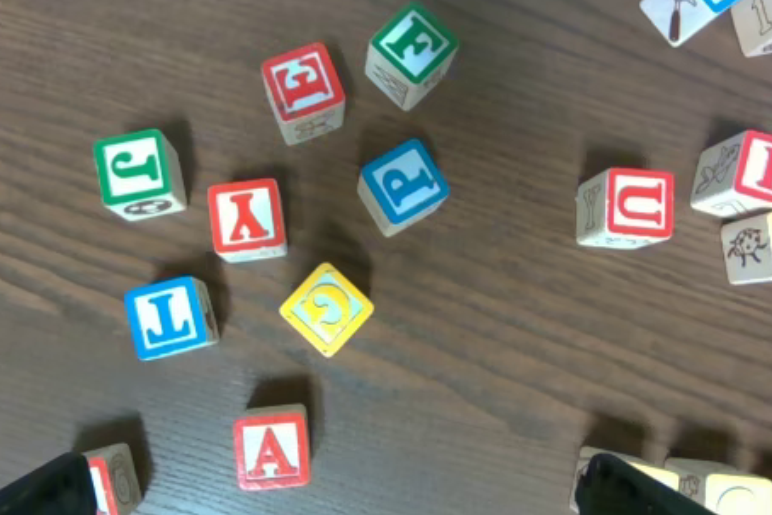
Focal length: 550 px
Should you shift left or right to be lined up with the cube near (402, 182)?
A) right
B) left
A)
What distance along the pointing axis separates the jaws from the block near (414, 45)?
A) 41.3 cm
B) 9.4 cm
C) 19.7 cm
C)
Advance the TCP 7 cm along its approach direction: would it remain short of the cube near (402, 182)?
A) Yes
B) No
A)
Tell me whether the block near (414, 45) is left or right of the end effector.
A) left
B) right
B)
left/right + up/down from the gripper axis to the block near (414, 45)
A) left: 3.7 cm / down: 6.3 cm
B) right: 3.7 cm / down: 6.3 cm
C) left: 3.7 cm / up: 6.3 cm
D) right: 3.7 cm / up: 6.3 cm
D)
